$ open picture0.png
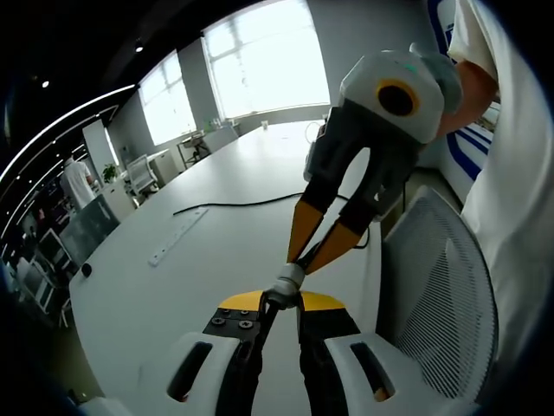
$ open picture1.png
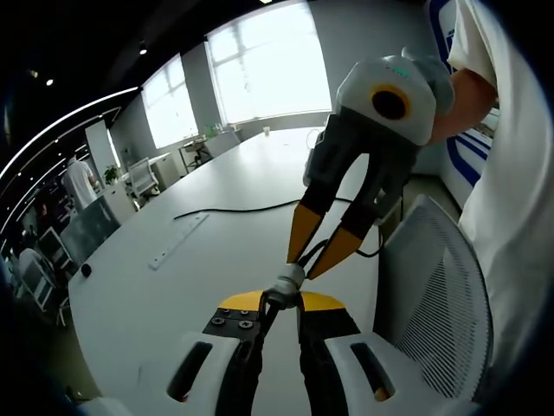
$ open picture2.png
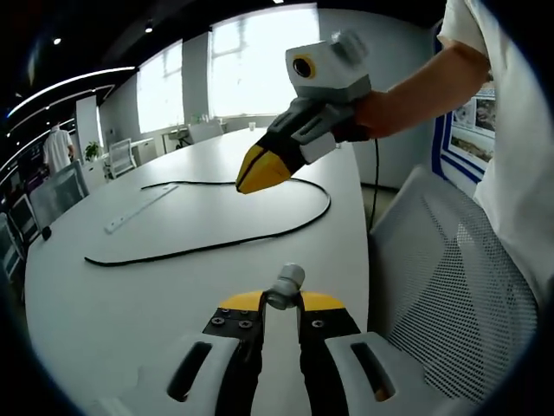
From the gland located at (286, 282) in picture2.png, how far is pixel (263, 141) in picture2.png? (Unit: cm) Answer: 13.6
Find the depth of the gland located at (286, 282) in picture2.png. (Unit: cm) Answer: 11.8
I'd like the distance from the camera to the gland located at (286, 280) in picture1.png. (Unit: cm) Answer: 12.0
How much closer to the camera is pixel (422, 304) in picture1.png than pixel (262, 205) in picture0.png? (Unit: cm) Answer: 40.8
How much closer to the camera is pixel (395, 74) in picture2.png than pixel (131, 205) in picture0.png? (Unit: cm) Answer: 94.0
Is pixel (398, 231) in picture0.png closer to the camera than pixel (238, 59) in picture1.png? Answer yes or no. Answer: yes
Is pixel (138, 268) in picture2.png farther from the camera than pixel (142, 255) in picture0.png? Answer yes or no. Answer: no
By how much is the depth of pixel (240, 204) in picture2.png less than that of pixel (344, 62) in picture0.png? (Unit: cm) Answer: 111.7
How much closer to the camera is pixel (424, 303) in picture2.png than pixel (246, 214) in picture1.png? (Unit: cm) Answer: 46.8
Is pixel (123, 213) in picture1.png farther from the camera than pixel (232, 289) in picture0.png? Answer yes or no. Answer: yes
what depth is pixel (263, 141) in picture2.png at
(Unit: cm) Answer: 17.9
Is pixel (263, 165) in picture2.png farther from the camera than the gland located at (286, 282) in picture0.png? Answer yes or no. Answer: yes
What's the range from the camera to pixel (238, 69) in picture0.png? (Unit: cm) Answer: 208.2
